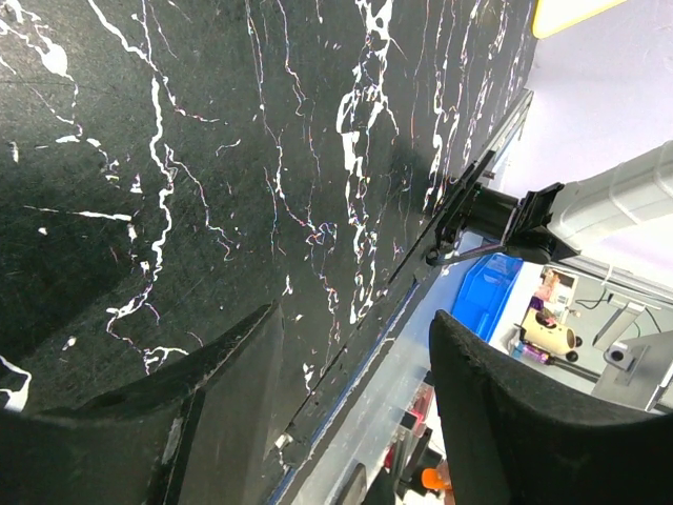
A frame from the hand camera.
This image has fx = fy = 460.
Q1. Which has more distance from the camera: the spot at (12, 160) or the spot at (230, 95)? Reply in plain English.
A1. In terms of distance to the camera, between the spot at (230, 95) and the spot at (12, 160) the larger belongs to the spot at (230, 95).

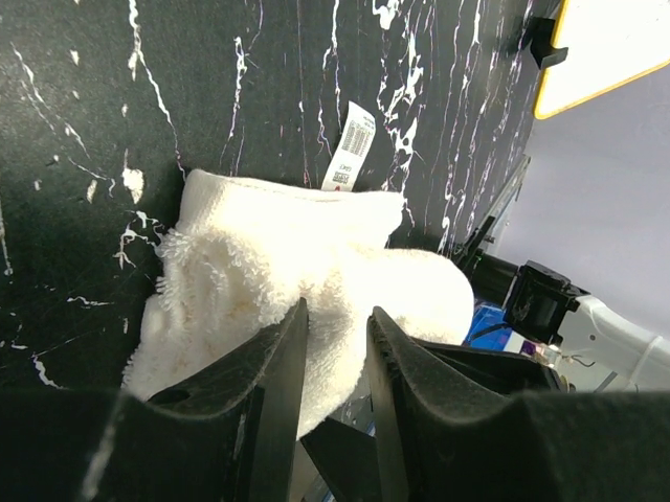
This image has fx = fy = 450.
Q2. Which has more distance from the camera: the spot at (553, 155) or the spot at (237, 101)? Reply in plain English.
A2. In terms of distance to the camera, between the spot at (237, 101) and the spot at (553, 155) the larger belongs to the spot at (553, 155).

